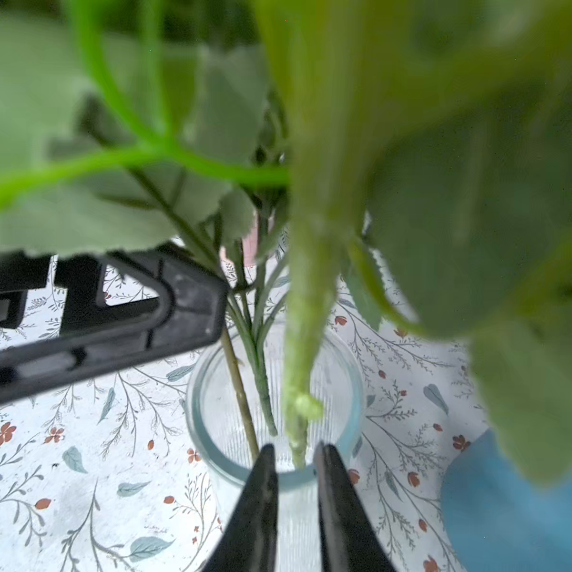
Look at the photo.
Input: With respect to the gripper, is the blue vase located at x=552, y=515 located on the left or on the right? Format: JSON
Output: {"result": "right"}
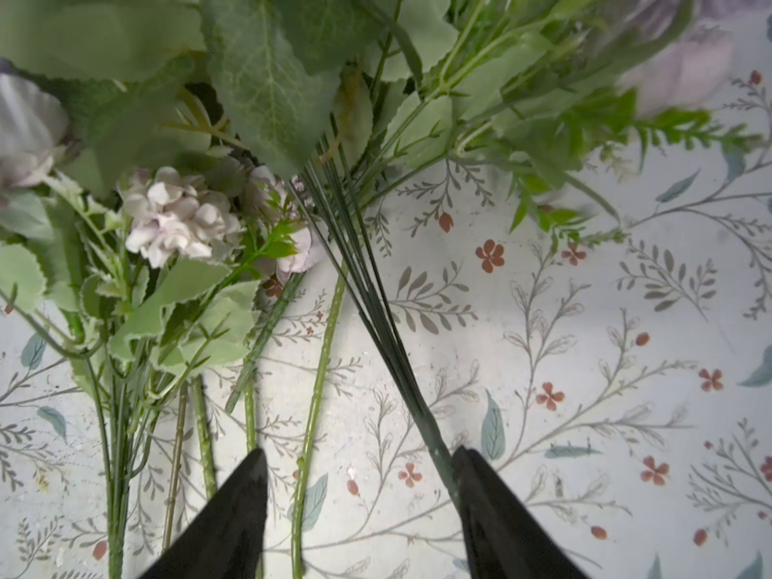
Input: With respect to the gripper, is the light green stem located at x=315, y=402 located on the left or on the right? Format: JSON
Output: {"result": "left"}
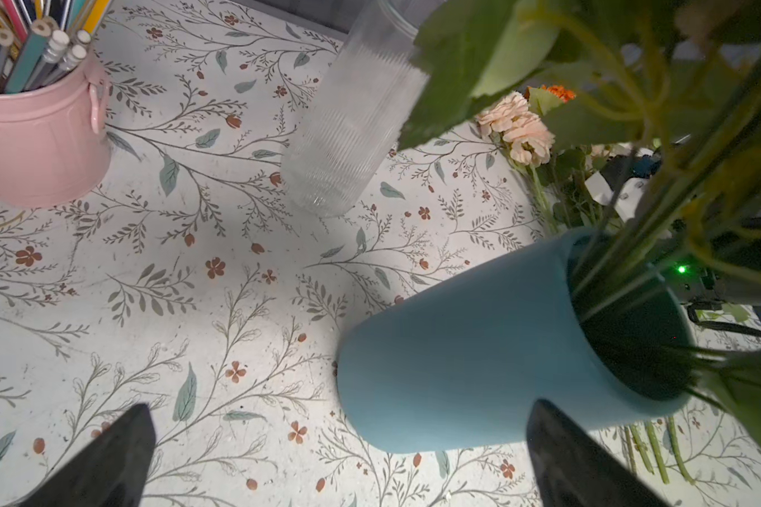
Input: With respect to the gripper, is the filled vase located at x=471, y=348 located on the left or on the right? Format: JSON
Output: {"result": "right"}
